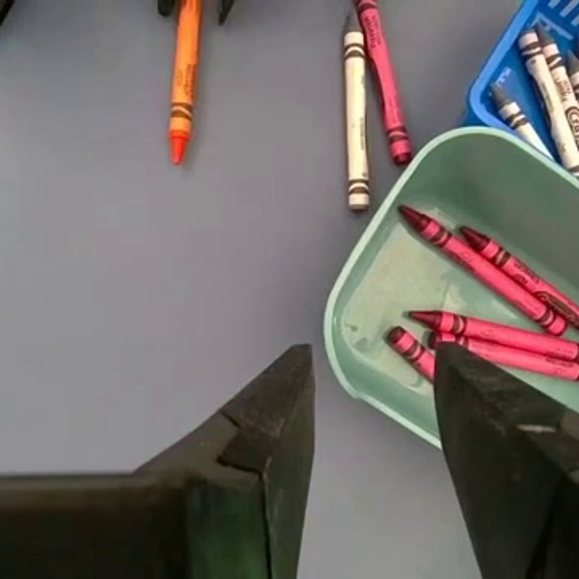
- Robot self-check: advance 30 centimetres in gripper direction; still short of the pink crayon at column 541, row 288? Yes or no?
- no
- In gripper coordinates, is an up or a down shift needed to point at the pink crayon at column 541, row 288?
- down
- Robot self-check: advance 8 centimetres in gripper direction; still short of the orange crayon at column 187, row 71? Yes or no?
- yes
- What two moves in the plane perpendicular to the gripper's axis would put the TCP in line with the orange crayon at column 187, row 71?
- 6.7 centimetres left, 6.4 centimetres up
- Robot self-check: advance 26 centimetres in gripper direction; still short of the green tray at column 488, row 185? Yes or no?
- no
